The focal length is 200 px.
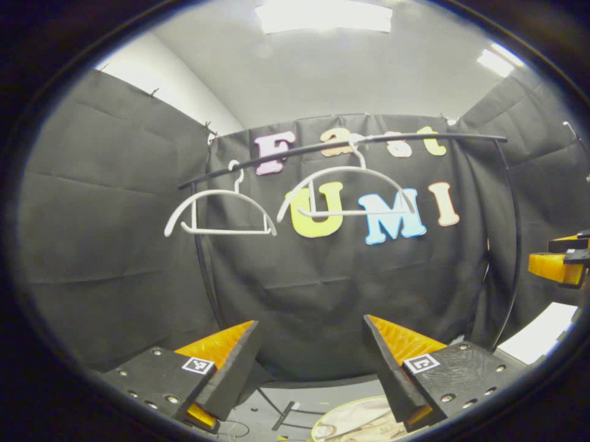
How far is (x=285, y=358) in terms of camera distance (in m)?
0.785

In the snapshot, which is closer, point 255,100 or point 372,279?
point 372,279

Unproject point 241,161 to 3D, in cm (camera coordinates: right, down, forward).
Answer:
(-37.3, -46.0, 125.7)

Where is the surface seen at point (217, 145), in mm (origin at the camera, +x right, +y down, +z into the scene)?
(-620, -675, 1354)

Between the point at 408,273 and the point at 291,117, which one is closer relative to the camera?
the point at 408,273

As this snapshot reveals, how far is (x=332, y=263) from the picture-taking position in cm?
89.4

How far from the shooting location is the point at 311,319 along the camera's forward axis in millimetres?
823

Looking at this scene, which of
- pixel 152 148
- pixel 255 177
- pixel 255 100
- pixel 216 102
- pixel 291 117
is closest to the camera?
pixel 152 148

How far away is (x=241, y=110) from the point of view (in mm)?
2313

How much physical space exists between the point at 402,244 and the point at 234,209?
0.906 meters

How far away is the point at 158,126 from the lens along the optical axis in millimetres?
794

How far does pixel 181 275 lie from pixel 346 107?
2.968 metres

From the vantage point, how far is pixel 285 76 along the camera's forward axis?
1.787 m

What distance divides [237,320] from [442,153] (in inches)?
64.97

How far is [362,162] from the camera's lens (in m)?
0.383

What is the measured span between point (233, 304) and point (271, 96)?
8.688 ft

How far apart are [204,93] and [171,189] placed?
1.611 metres

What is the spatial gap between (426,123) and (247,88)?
6.890ft

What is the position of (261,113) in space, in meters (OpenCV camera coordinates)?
(-0.517, -1.782, 2.454)

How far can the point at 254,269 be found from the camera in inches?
37.45

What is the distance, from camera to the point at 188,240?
92.6cm

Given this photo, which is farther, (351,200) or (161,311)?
(351,200)

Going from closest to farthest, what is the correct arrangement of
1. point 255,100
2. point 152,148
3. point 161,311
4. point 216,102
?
point 161,311, point 152,148, point 216,102, point 255,100
